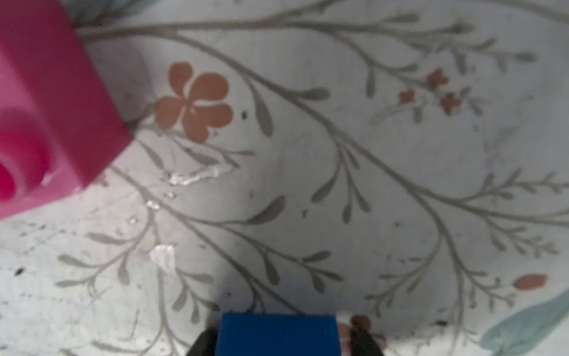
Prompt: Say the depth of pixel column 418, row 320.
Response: 0.094m

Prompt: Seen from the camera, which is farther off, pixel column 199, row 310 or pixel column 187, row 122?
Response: pixel column 199, row 310

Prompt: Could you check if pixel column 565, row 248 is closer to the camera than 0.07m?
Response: no

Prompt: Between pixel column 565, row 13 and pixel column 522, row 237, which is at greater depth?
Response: pixel column 522, row 237

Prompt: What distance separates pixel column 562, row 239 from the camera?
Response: 0.081m

